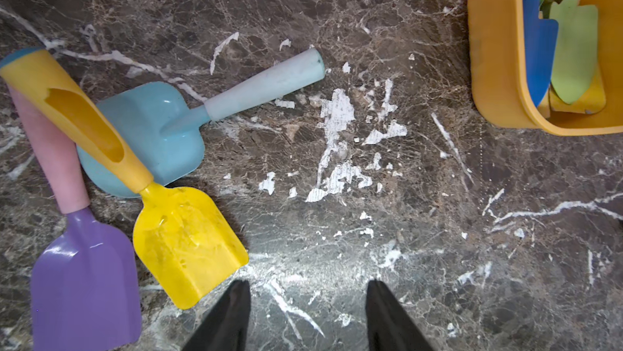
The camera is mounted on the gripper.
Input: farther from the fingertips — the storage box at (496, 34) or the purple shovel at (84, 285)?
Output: The storage box
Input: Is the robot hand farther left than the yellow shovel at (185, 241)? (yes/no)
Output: No
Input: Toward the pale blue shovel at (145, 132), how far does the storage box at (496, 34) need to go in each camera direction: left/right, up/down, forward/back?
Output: 0.297 m left, 0.082 m down, 0.024 m back
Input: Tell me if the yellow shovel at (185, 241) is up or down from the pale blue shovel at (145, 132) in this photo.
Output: Down
